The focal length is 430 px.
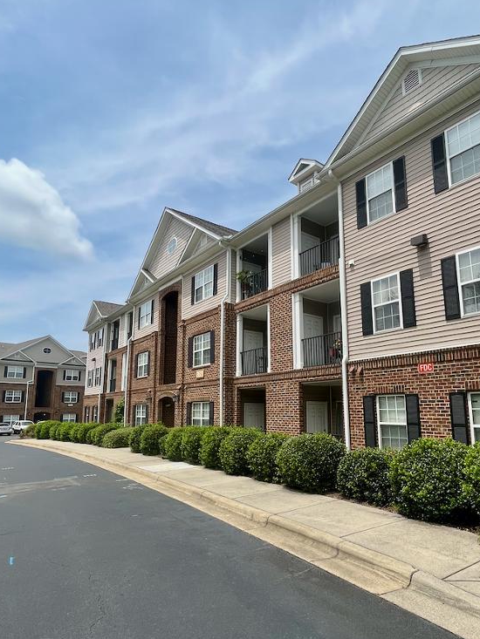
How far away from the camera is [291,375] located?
15.2 metres

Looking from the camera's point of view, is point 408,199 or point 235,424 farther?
point 235,424

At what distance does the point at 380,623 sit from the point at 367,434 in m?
7.95

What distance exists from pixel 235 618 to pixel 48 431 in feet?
115

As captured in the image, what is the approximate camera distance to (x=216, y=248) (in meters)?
20.2

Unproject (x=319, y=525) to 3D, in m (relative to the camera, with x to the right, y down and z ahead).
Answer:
(1.31, 3.39, 6.73)

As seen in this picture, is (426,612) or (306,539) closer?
(426,612)

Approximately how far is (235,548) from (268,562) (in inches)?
29.5

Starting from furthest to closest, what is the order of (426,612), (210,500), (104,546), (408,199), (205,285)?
(205,285) → (408,199) → (210,500) → (104,546) → (426,612)

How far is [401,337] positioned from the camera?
1106 centimetres

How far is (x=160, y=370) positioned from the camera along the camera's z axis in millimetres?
24476

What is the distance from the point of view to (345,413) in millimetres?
12051

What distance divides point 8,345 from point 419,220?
210ft

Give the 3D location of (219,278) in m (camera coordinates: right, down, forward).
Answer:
(-0.90, -1.84, 20.32)

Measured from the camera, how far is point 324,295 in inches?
628

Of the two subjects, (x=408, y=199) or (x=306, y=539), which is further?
(x=408, y=199)

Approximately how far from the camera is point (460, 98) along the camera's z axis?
10491 mm

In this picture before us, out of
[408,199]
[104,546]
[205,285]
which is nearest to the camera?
[104,546]

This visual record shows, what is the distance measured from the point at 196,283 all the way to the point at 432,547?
710 inches

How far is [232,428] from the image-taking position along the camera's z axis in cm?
1379

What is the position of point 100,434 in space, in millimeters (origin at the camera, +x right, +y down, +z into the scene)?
(-8061, 6806, 25359)

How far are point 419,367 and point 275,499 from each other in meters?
4.82

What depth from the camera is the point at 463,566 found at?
4790 mm
